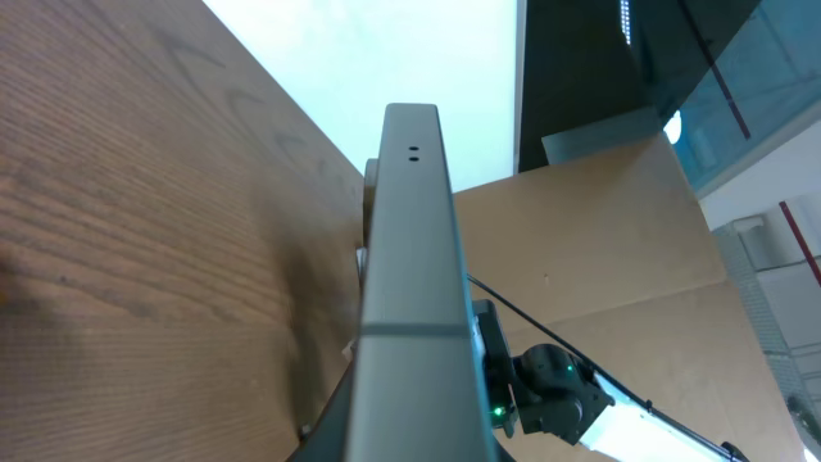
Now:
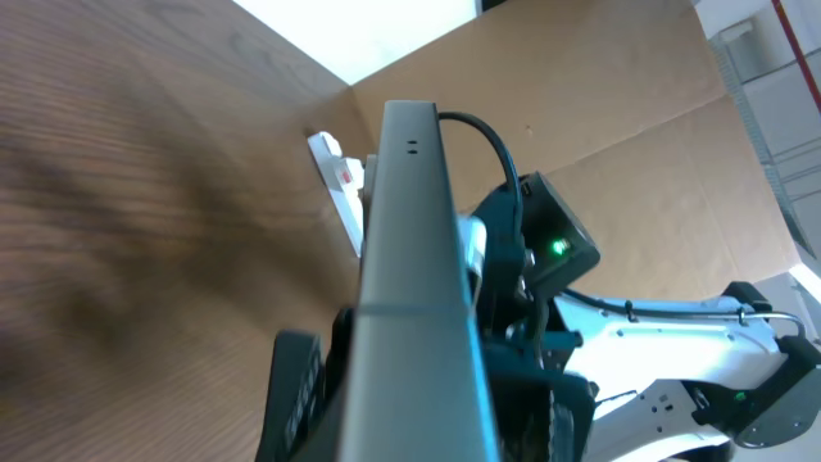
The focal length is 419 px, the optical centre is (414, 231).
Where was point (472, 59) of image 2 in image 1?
[503, 209]
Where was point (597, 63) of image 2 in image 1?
[612, 232]
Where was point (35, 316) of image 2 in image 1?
[168, 346]
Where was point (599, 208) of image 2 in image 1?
[605, 363]
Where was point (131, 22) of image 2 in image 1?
[262, 147]
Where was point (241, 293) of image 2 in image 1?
[286, 368]
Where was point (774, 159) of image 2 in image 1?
[791, 352]
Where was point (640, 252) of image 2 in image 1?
hidden
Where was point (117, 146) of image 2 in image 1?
[236, 234]
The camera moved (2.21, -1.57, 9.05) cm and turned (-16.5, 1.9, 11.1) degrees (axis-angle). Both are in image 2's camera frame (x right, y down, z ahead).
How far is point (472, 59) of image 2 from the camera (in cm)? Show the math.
Same point in image 1: (503, 209)
Lens distortion: small
With the camera's turn undone = (503, 209) rotated by (16.5, -1.9, -11.1) degrees = (475, 67)
Shift in y = 67 - 59 = 8 px, too small to triangulate
Depth by eye: about 99.9 cm
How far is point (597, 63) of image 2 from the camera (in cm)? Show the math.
Same point in image 1: (612, 232)
Lens distortion: small
With the camera's turn undone = (612, 232) rotated by (16.5, -1.9, -11.1) degrees = (590, 70)
Shift in x = 590 - 597 = -7 px, too small to triangulate
Depth by eye: about 93.0 cm
